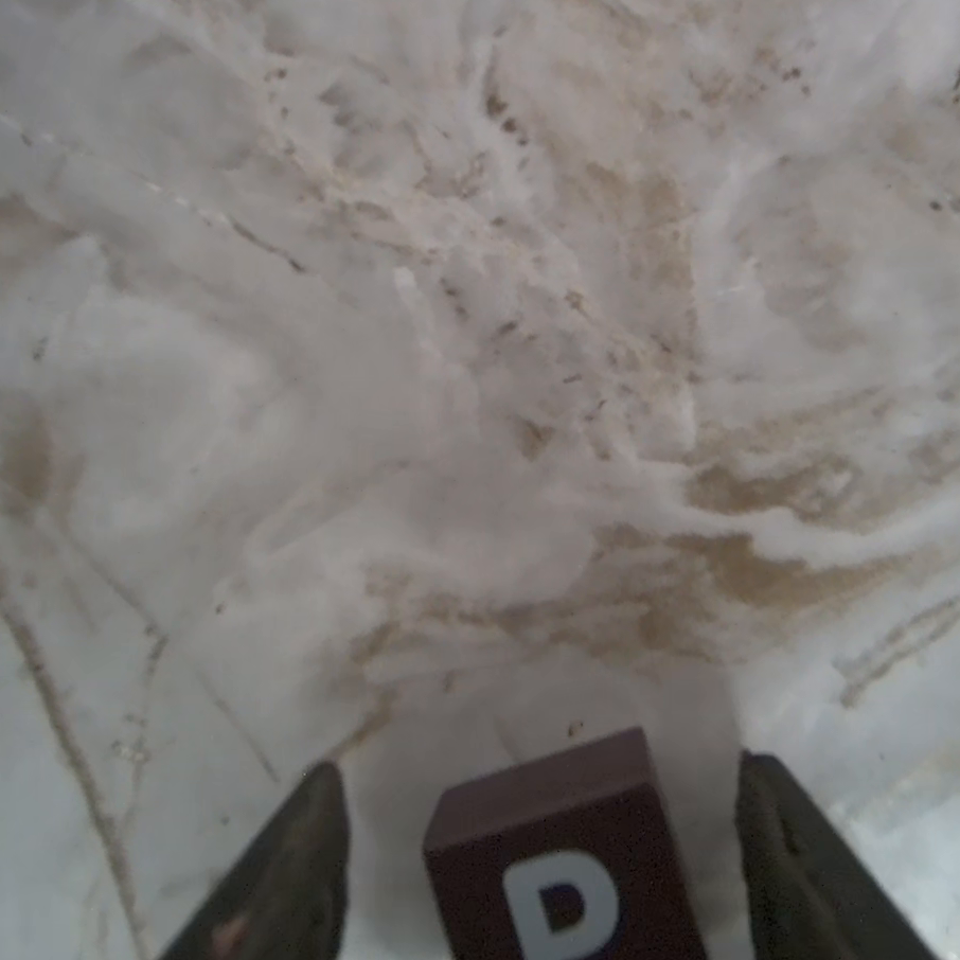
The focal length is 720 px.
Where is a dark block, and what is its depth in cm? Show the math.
Location: (551, 840)
Edges: (446, 931), (678, 864)
Size in the image = √((678 - 446)² + (931 - 864)²) = 241 px
Actual size ≈ 2.9 cm
Distance = focal length × actual size / size in the image = 720 × 2.9 / 241 = 8.7 cm
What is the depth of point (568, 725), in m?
0.10
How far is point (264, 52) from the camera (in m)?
0.11
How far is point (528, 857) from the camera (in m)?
0.09
